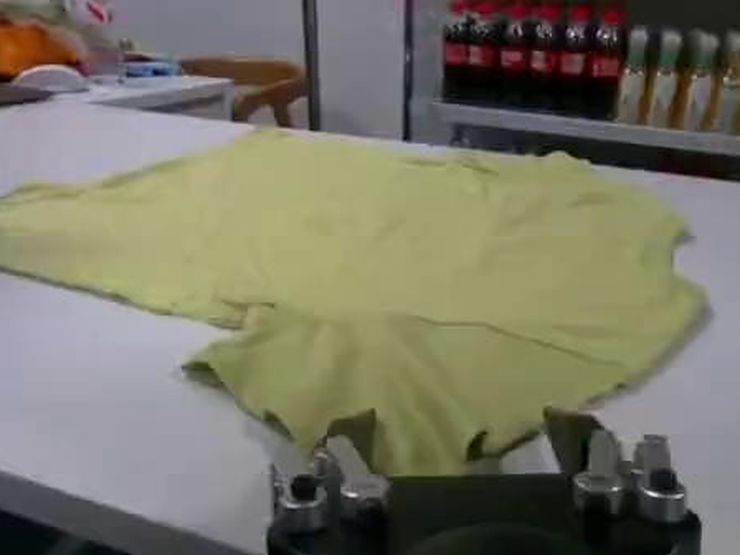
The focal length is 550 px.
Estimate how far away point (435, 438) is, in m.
0.23
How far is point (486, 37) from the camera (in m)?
1.32
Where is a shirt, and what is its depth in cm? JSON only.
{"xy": [362, 263], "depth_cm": 38.0}
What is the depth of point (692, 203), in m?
0.55
